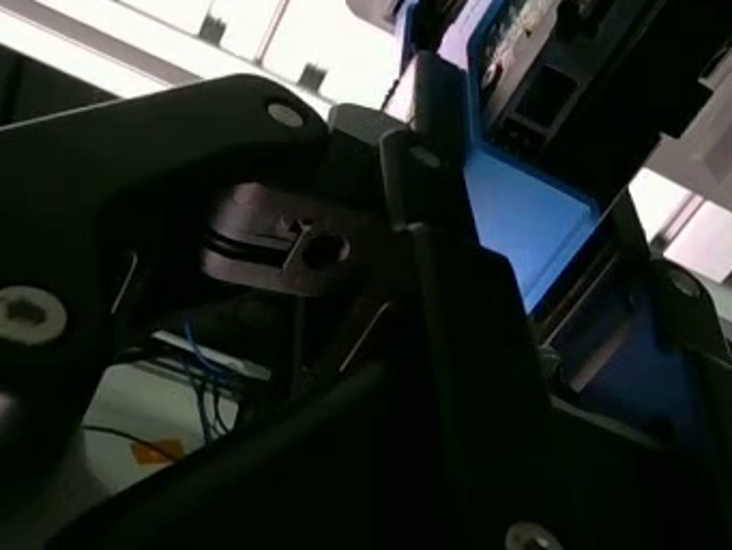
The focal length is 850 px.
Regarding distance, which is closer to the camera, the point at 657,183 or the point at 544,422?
the point at 544,422

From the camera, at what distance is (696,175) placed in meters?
0.317

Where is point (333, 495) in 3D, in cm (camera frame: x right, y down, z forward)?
(-0.2, 1.8, 7.1)

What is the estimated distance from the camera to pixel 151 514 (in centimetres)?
6.4

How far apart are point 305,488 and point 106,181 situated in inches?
1.50

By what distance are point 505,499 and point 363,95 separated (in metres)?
0.266

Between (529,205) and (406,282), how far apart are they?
4.4 centimetres

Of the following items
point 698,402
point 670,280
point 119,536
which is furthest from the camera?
point 670,280

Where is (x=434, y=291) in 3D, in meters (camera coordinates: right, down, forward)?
(0.007, 0.002, 0.088)

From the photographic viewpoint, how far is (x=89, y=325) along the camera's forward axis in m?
0.072

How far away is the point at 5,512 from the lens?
0.069 metres

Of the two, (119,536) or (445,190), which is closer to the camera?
(119,536)

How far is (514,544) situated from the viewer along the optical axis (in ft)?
0.219

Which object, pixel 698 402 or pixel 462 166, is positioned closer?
pixel 698 402

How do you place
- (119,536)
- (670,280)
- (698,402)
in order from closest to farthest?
1. (119,536)
2. (698,402)
3. (670,280)

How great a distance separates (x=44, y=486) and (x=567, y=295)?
0.285 feet

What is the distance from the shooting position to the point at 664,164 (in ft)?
1.040

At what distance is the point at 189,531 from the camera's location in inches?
2.53

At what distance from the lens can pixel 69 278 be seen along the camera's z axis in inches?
2.97

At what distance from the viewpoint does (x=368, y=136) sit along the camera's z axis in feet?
0.399

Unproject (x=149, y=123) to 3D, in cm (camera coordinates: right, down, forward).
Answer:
(-2.5, -1.7, 9.8)

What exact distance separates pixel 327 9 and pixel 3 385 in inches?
10.15
